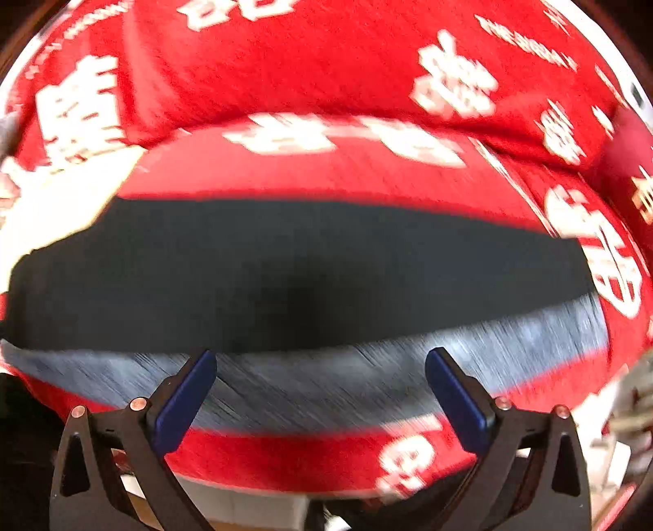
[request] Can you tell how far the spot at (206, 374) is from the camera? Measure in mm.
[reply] I'd say 95 millimeters.
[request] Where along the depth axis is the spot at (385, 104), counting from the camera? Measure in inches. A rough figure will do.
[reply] Approximately 15 inches.
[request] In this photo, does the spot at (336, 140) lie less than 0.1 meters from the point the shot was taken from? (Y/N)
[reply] N
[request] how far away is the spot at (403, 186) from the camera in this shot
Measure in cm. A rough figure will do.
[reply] Maybe 24 centimeters.
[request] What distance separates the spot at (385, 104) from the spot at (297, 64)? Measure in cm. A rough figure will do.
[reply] It comes to 17 centimeters.
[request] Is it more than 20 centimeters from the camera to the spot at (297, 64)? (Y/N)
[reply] Y
